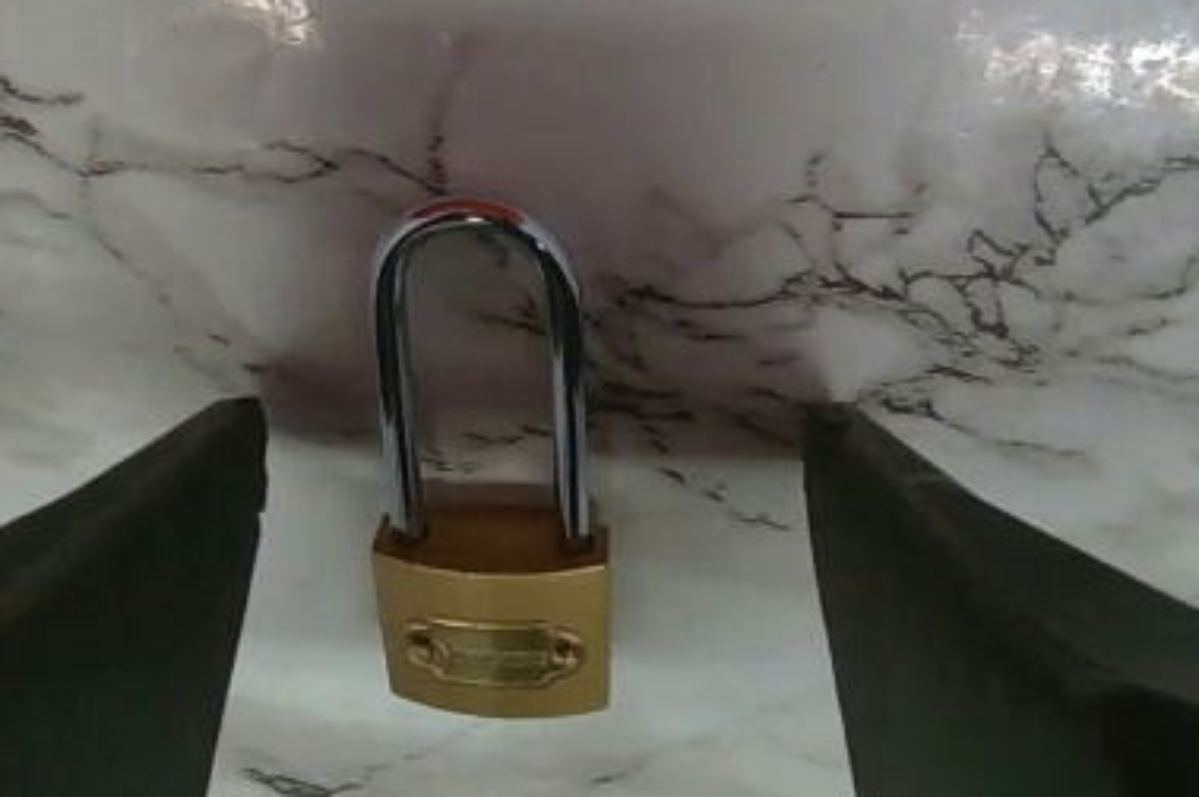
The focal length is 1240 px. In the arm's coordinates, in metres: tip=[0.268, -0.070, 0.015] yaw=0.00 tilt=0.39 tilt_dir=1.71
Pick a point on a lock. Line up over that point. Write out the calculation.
Lock: pixel (491, 574)
Going straight down, the gripper lands at: (538, 410)
Error right in the picture ≈ -0.005 m
Error up in the picture ≈ -0.017 m
Picture right, in the arm's axes = (cos(yaw), sin(yaw)) = (cos(0.00), sin(0.00)) = (1.000, 0.000)
Picture up, in the arm's axes = (-sin(yaw), cos(yaw)) = (0.000, 1.000)
Move = error right × picture right + error up × picture up = -0.005 × (1.000, 0.000) + (-0.017) × (0.000, 1.000) = (-0.005, -0.017) m
Goal = tip + move = (0.268, -0.070) + (-0.005, -0.017) = (0.263, -0.087) m
Distance to move = √((-0.005)² + (-0.017)²) = 0.018 m
Lined up before the move (within 0.02 m)? 0.018 < 0.02, so yes
